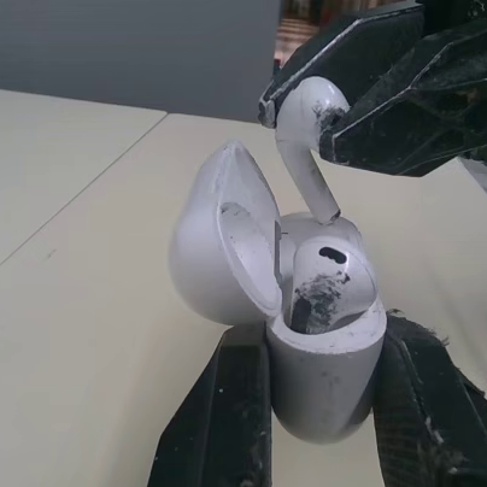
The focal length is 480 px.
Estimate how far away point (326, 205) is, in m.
0.09
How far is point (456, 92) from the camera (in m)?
0.08
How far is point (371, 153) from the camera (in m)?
0.09
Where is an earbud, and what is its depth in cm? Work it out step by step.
Position in the image: (333, 277)
Edge pixels: (293, 283), (376, 289)
Size in the image = sqrt((376 - 293)^2 + (289 - 283)^2) = 83 px
Actual size: about 1.4 cm
Depth = focal length * actual size / size in the image = 480 * 1.4 / 83 = 8.1 cm
